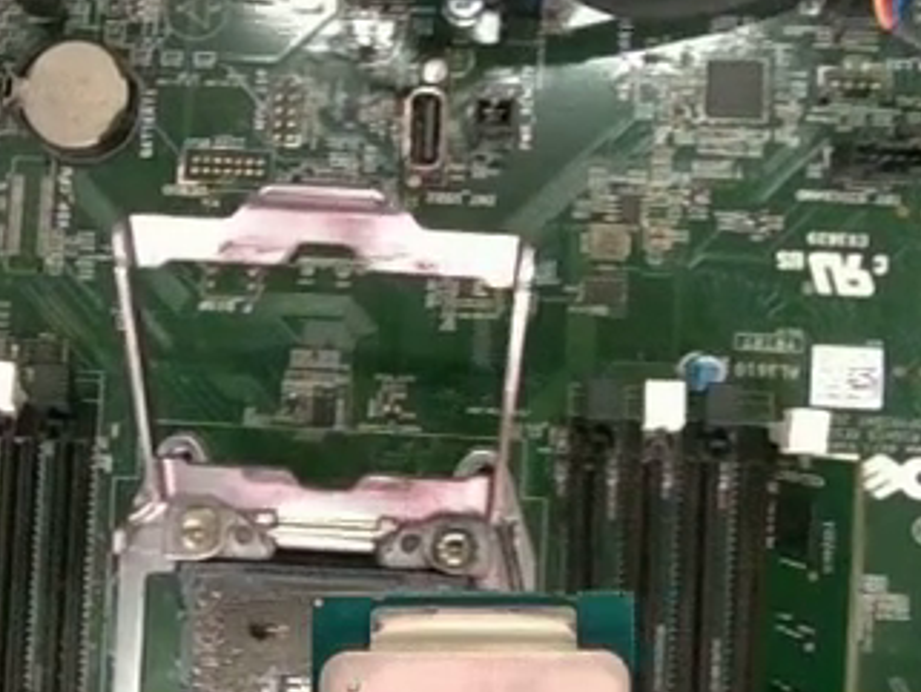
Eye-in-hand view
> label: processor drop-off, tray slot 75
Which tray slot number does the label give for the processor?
The label gives tray slot 75.
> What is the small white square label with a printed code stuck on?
The green circuit board
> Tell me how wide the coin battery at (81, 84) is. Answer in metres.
0.024
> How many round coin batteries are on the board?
One
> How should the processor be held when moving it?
By its edges, without touching the contacts
